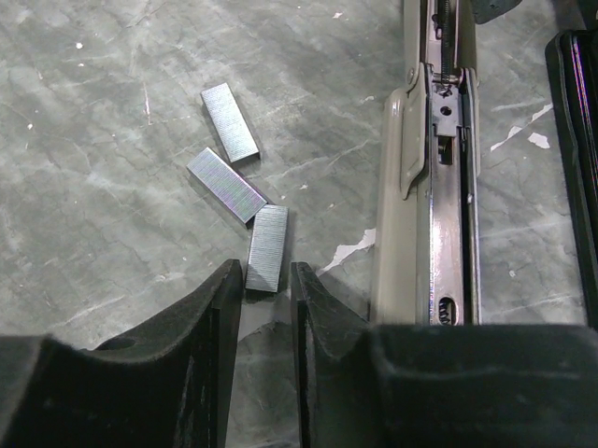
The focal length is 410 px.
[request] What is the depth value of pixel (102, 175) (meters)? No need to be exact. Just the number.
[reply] 0.16
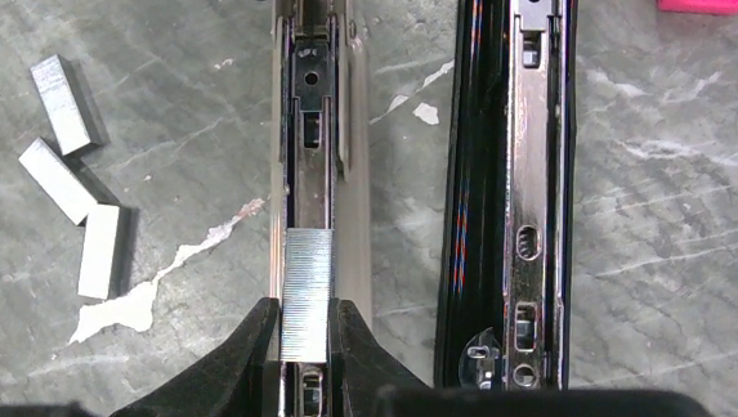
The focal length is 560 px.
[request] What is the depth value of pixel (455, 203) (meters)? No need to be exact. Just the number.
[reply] 0.18
